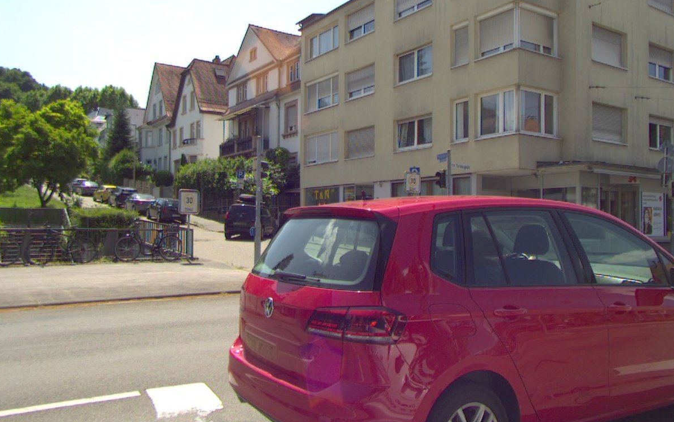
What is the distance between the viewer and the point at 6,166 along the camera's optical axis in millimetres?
29169

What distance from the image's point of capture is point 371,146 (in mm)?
27170

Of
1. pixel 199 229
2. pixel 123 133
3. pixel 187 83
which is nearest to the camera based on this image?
pixel 199 229

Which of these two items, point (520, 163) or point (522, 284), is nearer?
point (522, 284)

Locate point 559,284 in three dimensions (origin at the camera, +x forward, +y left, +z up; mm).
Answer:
(3288, -1296, -409)

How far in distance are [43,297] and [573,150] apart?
1883cm

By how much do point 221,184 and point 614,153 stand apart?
893 inches

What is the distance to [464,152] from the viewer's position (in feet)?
72.9

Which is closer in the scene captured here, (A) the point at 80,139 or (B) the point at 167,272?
(B) the point at 167,272

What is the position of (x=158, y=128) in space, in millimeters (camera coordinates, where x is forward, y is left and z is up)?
(64531, 21152, 9311)

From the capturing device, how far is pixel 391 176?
26056mm

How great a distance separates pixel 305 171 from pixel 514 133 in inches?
569

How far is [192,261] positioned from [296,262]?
1294 centimetres

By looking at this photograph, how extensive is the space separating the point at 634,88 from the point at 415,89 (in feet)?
29.7

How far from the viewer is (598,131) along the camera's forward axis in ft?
74.2

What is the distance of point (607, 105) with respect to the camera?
75.6 ft

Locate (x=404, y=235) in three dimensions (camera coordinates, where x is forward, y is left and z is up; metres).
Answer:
(2.91, -0.35, -0.12)

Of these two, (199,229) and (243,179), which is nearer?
(199,229)

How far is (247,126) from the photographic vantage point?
144ft

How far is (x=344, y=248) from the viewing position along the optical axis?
2.64 meters

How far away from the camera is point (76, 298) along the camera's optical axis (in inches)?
342

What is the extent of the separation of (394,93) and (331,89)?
5.69 m

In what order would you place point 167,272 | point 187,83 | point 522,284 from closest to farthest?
point 522,284 → point 167,272 → point 187,83
